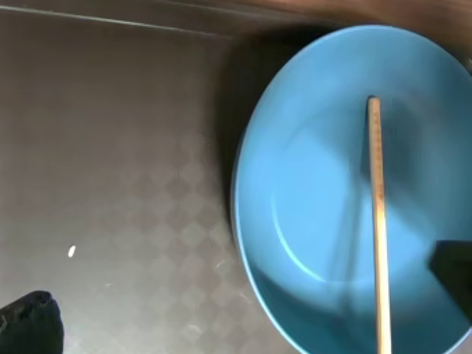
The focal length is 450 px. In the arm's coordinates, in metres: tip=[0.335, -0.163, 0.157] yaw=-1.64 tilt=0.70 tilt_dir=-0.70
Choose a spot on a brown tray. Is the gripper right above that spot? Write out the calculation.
Brown tray: pixel (39, 99)
Going straight down, the gripper lands at: (128, 242)
Gap right in the picture: about -0.048 m
Gap up in the picture: about 0.074 m
Picture right, in the arm's axes = (cos(yaw), sin(yaw)) = (cos(-1.64), sin(-1.64)) = (-0.069, -0.998)
Picture up, in the arm's axes = (-sin(yaw), cos(yaw)) = (0.998, -0.069)
Move = gap right * picture right + gap up * picture up = -0.048 * (-0.069, -0.998) + 0.074 * (0.998, -0.069) = (0.077, 0.043) m
New position = tip + move = (0.335, -0.163) + (0.077, 0.043) = (0.412, -0.120) m
Distance to move = sqrt(0.077^2 + 0.043^2) = 0.088 m
Lined up (within 0.02 m)? 0.088 >= 0.02, so no
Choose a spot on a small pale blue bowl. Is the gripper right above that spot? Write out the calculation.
Small pale blue bowl: pixel (302, 181)
Going straight down, the gripper lands at: (128, 242)
Gap right in the picture: about 0.105 m
Gap up in the picture: about 0.034 m
Picture right, in the arm's axes = (cos(yaw), sin(yaw)) = (cos(-1.64), sin(-1.64)) = (-0.069, -0.998)
Picture up, in the arm's axes = (-sin(yaw), cos(yaw)) = (0.998, -0.069)
Move = gap right * picture right + gap up * picture up = 0.105 * (-0.069, -0.998) + 0.034 * (0.998, -0.069) = (0.027, -0.107) m
New position = tip + move = (0.335, -0.163) + (0.027, -0.107) = (0.362, -0.270) m
Distance to move = sqrt(0.027^2 + (-0.107)^2) = 0.110 m
Lined up (within 0.02 m)? 0.110 >= 0.02, so no
